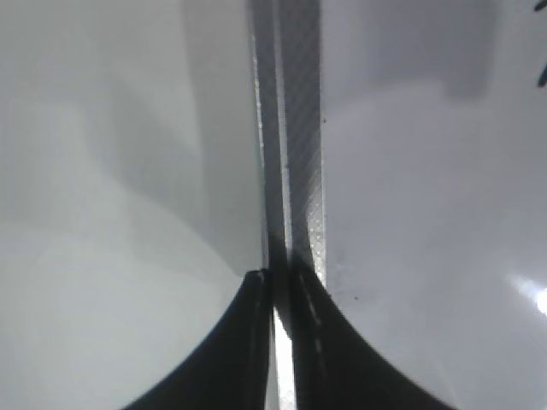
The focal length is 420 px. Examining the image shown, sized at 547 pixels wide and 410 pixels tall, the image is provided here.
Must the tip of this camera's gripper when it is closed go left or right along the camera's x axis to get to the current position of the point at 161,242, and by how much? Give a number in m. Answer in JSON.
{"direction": "left", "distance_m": 0.035}

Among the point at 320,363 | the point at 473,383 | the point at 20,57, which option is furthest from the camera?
the point at 473,383

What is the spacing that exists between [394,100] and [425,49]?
0.043 feet

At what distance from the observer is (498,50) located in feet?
0.335

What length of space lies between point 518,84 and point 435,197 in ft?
0.113

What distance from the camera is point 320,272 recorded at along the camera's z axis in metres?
0.120

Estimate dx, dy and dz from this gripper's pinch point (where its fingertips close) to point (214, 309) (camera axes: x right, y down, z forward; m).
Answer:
(-0.020, 0.005, 0.011)

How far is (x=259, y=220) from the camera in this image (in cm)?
11.7

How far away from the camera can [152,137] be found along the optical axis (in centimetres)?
11.2

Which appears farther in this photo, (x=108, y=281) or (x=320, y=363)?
(x=108, y=281)

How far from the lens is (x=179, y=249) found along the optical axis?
0.123 meters

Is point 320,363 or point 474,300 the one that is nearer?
point 320,363

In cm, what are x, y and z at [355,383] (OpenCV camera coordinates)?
(1.3, 3.1, 6.7)

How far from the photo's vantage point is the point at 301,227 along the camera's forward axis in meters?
0.113

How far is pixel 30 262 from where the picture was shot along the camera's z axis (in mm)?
121

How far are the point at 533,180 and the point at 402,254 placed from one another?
0.040 metres

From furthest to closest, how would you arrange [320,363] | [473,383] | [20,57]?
[473,383]
[20,57]
[320,363]

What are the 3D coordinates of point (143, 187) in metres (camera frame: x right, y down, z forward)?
(-0.036, -0.001, 0.116)

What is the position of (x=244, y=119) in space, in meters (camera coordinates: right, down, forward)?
(-0.007, -0.018, 0.106)

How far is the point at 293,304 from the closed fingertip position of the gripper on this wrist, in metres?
0.015

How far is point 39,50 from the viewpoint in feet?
0.338

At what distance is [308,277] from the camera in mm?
109

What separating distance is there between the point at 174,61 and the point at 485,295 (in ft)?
0.368

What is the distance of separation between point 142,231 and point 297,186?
0.047m

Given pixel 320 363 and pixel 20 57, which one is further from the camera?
pixel 20 57

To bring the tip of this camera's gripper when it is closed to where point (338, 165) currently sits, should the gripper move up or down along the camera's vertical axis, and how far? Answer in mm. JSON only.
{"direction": "up", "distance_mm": 38}

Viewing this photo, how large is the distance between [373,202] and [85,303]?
0.090 metres
